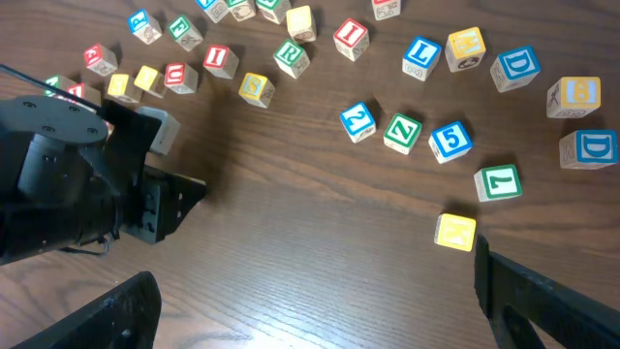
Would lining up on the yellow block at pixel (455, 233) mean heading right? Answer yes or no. Yes.
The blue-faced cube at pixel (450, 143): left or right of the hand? Right.
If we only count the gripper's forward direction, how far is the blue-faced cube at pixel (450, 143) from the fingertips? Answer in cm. 22.5 cm.
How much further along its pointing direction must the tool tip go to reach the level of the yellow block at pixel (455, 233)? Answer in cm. 17.7 cm.
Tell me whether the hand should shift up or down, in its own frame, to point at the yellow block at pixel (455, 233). Down.
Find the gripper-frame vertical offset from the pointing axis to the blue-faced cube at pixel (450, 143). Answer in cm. 3.2 cm down.
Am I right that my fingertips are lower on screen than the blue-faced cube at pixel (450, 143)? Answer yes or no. Yes.
